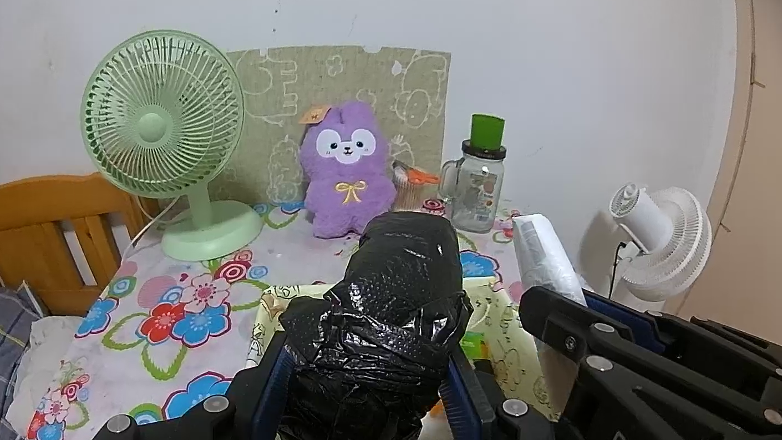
### In image coordinates where x increases rightward, what sign, negative or positive, does the horizontal displacement from the purple plush to the green lid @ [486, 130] have?
Options: positive | negative
positive

### Which would be the incorrect pick if the instruction was 'take the one on the left in this view', the green desk fan or the green lid?
Options: the green lid | the green desk fan
the green lid

### After mirroring the image left-to-right, is the green desk fan on the left or right side?
Options: right | left
right

